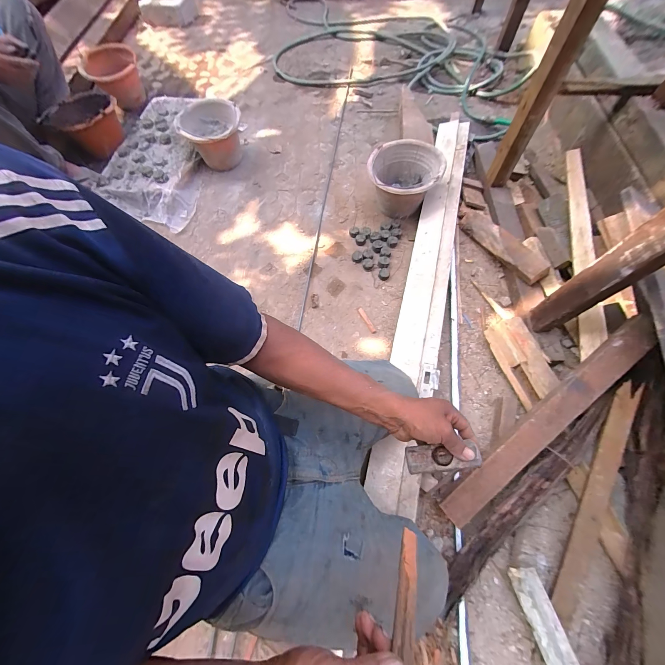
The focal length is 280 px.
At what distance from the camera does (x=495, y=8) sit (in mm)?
1524

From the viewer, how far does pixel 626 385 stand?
60.1 cm

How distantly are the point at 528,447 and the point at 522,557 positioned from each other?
0.251 meters

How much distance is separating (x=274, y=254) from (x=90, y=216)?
82.1cm

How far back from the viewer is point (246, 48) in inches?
63.04

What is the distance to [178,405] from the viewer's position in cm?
21.5

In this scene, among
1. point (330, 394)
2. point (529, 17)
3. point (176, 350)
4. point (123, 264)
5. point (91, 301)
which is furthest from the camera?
point (529, 17)

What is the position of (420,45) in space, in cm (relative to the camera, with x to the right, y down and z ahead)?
(48.1, -155.8, 152.0)

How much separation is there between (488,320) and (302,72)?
1.840 meters

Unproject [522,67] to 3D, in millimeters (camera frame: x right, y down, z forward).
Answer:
(807, -1125, 1185)

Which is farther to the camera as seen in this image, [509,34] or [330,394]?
[509,34]

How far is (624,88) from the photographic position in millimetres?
786

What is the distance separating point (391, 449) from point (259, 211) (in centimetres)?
94.1

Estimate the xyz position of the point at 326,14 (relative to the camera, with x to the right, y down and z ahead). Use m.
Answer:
(-0.035, -1.839, 1.617)

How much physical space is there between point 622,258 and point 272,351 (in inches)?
25.67

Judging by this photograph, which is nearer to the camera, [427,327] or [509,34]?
[427,327]

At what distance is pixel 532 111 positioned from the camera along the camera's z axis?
0.752m

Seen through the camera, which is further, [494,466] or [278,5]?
[278,5]

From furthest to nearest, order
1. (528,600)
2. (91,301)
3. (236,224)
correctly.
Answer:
(236,224) → (528,600) → (91,301)

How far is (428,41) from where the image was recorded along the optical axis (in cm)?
152.8

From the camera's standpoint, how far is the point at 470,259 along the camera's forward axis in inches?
37.01

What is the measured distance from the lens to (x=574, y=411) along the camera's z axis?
0.578 meters

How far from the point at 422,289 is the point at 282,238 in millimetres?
524
